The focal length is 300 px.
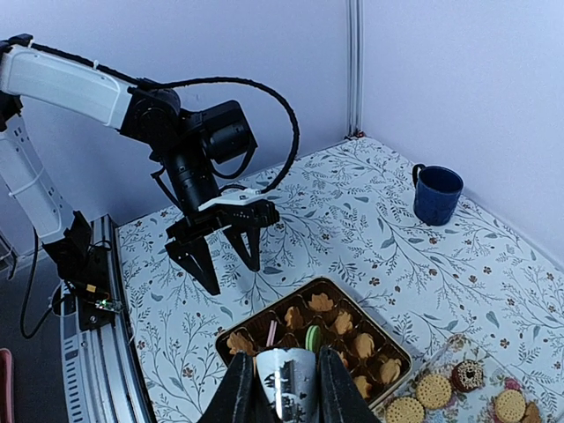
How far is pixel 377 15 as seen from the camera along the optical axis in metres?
0.618

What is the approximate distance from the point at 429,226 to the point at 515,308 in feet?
0.751

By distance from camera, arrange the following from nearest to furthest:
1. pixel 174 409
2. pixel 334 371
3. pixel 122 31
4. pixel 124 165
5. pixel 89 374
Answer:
1. pixel 334 371
2. pixel 174 409
3. pixel 89 374
4. pixel 122 31
5. pixel 124 165

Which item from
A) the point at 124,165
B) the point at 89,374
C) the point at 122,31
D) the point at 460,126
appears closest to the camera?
the point at 89,374

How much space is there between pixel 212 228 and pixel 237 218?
57 millimetres

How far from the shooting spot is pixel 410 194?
61.0 centimetres

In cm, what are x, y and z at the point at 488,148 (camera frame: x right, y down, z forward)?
(42.5, -12.6, 51.2)

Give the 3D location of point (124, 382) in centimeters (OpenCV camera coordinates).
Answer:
(-23.1, 25.1, 34.7)

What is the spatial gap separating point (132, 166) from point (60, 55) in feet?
1.321

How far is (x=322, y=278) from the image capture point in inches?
15.92

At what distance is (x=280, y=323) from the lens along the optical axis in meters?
0.368

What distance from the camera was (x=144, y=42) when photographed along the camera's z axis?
48.8 cm

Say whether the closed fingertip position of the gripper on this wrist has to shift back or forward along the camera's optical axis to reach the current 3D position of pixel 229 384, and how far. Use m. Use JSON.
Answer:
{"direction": "back", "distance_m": 0.021}

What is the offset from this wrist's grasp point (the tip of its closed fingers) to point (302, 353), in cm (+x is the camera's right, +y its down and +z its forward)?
(0.4, -1.2, -1.6)

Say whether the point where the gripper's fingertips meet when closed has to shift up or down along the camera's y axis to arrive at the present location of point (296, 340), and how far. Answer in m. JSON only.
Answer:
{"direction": "down", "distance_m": 0.108}

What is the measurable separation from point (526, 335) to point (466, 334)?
0.111 m

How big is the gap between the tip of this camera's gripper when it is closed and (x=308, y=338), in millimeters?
271

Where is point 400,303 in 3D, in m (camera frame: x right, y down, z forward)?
(0.177, 0.142, 0.416)

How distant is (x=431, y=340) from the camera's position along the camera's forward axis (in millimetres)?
361

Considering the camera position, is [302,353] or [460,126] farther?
[460,126]

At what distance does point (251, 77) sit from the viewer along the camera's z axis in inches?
25.64

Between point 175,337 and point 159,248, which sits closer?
point 175,337

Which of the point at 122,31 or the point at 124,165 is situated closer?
the point at 122,31

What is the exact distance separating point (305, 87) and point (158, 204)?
484 mm

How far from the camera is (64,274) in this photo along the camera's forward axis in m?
0.398

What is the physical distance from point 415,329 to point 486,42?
1.730 feet

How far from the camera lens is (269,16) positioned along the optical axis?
1.914 ft
